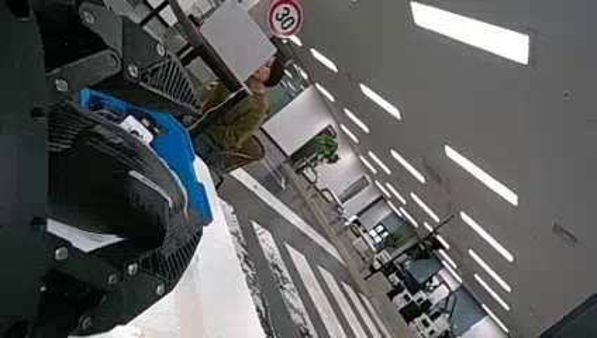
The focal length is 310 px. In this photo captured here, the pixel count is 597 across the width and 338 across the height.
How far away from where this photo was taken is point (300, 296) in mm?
3144

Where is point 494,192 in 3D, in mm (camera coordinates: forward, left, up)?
(4318, -2724, -351)

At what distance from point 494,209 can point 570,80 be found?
9.973 feet

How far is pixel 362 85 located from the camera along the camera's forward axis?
6.099 meters

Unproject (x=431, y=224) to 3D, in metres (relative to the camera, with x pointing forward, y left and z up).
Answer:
(7.208, -3.032, -1.350)

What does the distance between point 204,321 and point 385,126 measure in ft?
21.432

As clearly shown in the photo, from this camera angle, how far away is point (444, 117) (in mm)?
4181

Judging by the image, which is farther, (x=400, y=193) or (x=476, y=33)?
(x=400, y=193)

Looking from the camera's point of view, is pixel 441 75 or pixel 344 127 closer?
pixel 441 75

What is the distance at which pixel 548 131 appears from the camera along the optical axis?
2.682 meters

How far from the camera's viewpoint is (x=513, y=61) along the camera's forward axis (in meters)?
2.515

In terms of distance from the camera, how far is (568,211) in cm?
318.0

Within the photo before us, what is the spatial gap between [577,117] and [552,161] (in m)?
0.696

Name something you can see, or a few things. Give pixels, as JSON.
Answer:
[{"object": "pouch", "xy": [106, 186]}]

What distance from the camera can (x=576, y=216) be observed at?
3.104 metres

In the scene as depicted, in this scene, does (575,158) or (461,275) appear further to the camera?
(461,275)

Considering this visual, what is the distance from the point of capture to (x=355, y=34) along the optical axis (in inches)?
193.52

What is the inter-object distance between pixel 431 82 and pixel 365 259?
4539 millimetres
